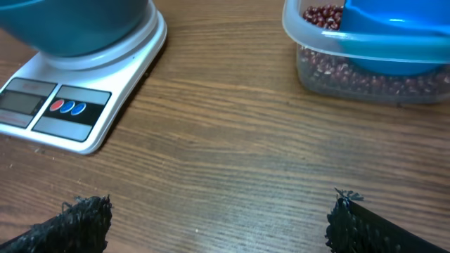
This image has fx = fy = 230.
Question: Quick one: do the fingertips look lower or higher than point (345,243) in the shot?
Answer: higher

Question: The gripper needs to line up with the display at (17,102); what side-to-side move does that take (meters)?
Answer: left: 0.218

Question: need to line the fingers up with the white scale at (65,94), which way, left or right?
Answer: left

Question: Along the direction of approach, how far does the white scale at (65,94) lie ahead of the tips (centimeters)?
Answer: 15.2

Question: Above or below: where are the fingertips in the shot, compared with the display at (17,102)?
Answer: below

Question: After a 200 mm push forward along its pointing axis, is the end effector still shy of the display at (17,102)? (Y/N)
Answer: N

